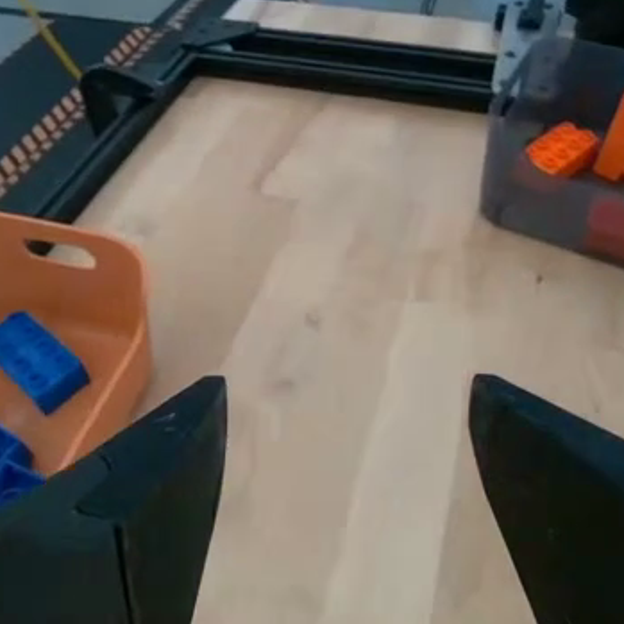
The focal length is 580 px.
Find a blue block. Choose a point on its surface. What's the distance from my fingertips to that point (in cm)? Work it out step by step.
Where the fingertips would meet: pixel (348, 413), depth ≈ 11.0 cm
Blue block: pixel (25, 349), depth ≈ 33.2 cm
Ahead = object depth − fingertip depth = 33.2 − 11.0 = 22.2 cm
Right of the fingertips ≈ -16.5 cm
Down from the fingertips ≈ 0.3 cm
Straight-line distance = √(ahead² + right² + down²) = √(22.2² + (-16.5)² + 0.3²) = 27.7 cm
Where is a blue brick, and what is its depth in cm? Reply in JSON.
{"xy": [9, 472], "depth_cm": 28.1}
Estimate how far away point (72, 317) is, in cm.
35.6
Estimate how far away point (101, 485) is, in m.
0.067
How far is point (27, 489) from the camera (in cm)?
28.0
